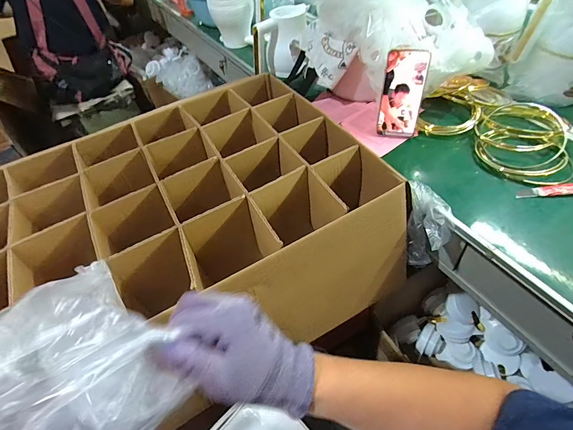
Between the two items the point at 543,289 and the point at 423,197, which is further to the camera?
the point at 423,197

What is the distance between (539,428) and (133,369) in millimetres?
316

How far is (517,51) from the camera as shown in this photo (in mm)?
774

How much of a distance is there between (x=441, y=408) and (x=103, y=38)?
174.3 cm

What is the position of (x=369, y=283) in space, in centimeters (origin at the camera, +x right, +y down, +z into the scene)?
(15.3, 12.7, 62.9)

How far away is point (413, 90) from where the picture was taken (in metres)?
0.652

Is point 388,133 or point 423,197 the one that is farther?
point 388,133

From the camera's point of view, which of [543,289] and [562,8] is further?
[562,8]

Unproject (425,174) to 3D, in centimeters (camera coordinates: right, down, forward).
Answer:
(31.8, -9.2, 77.4)

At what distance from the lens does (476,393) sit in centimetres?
31.0

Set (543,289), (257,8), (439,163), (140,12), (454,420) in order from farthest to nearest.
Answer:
(140,12) → (257,8) → (439,163) → (543,289) → (454,420)

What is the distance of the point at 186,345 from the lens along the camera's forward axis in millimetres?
248

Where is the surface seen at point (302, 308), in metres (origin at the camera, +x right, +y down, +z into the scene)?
(0.026, 0.151, 0.549)

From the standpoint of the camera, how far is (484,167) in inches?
25.02

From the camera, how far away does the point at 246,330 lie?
0.263m

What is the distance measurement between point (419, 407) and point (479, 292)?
40.0 centimetres

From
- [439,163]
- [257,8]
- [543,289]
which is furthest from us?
[257,8]

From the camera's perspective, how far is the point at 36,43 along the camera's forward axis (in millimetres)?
1341

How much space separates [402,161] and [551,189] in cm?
29.3

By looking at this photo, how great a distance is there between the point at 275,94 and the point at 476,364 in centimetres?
83.1

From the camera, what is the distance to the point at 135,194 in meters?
0.574

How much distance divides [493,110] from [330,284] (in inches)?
20.23

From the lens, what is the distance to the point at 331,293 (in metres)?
0.587
